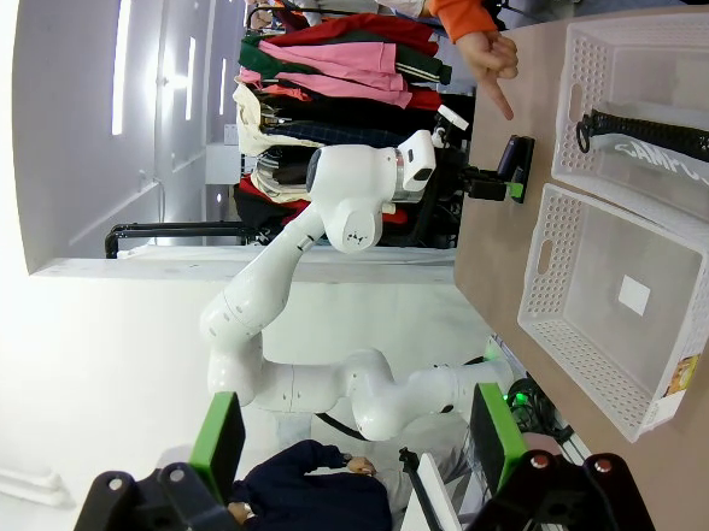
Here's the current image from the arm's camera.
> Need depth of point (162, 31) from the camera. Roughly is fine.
139 in
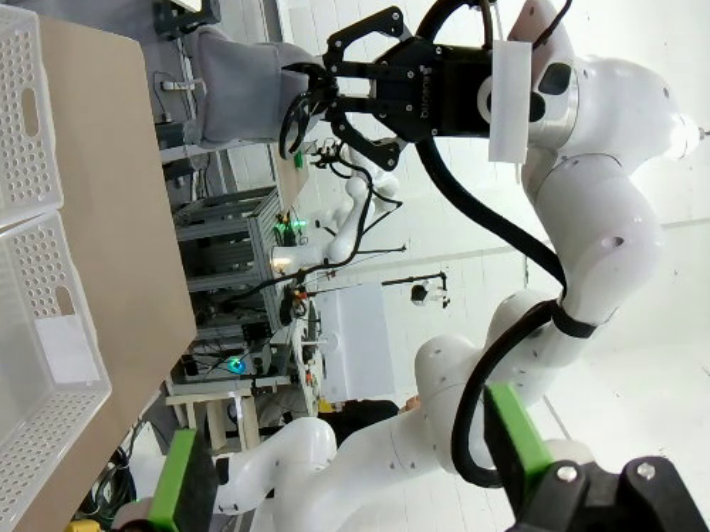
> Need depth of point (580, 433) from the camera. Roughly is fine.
135 in
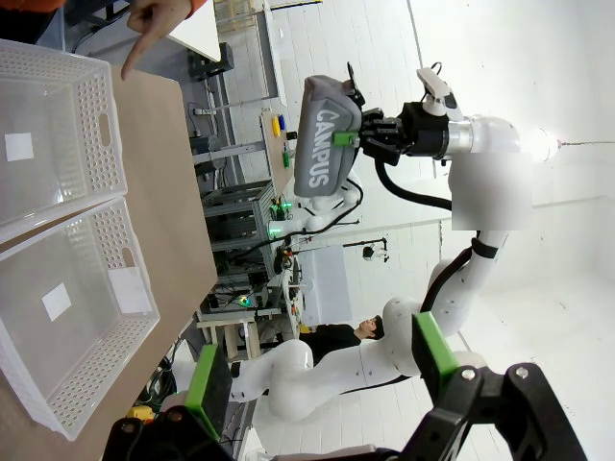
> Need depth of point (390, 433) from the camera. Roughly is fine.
95 in
